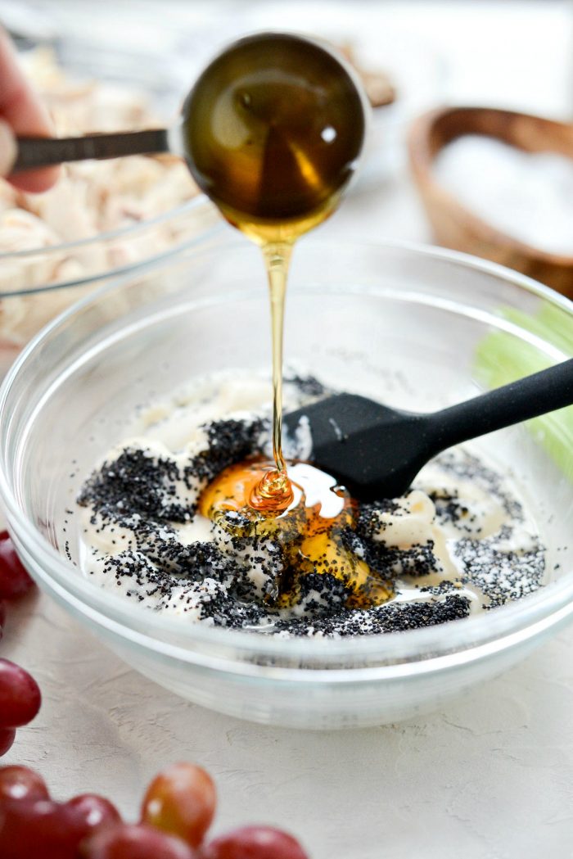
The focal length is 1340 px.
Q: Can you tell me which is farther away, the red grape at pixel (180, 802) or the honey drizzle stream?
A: the honey drizzle stream
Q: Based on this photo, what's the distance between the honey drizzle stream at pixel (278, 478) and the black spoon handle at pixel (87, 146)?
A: roughly 11.3 cm
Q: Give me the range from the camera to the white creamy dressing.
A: roughly 39.3 cm
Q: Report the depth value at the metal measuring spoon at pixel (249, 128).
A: roughly 37.2 cm
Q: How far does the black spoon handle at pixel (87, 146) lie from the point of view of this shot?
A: roughly 39.6 cm
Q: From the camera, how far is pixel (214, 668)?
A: roughly 32.2 cm
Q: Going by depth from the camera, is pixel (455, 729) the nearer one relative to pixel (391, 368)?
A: yes
